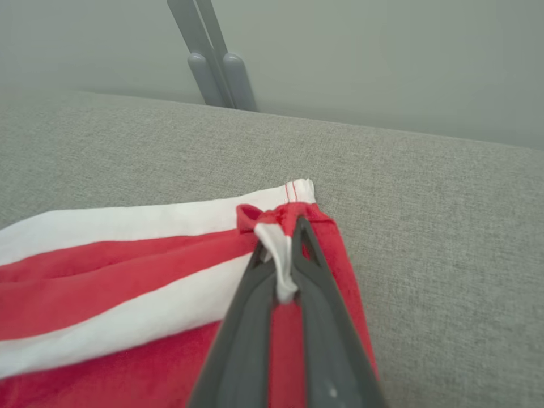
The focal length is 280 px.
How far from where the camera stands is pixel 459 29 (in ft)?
1.119

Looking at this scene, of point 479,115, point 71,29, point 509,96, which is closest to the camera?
point 509,96

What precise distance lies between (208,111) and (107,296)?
0.163m

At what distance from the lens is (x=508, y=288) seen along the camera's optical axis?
0.139 meters

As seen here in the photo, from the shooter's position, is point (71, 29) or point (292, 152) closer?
point (292, 152)

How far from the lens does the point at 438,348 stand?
0.422ft

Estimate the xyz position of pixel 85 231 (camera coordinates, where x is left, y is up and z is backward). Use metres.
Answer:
(0.115, -0.017, -0.173)

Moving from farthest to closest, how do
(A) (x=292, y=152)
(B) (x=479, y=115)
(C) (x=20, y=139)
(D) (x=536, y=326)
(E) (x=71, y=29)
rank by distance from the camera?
(E) (x=71, y=29), (B) (x=479, y=115), (C) (x=20, y=139), (A) (x=292, y=152), (D) (x=536, y=326)

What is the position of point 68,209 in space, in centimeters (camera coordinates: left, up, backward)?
(13.3, -0.4, -18.3)

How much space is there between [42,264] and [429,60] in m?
0.482

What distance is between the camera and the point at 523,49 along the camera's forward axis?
333 millimetres

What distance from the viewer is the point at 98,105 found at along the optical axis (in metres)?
0.268

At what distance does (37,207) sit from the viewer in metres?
0.199

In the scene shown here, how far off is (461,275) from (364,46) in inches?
14.48

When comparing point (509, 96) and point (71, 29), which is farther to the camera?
point (71, 29)

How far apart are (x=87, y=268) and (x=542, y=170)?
290mm

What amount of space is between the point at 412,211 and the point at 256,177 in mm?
103

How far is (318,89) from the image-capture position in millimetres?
486

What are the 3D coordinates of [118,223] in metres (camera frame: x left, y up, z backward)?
(0.096, -0.012, -0.175)

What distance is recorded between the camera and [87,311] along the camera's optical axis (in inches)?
5.60

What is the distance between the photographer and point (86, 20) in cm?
50.9

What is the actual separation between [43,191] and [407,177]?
0.261 metres

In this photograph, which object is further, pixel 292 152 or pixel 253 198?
pixel 292 152
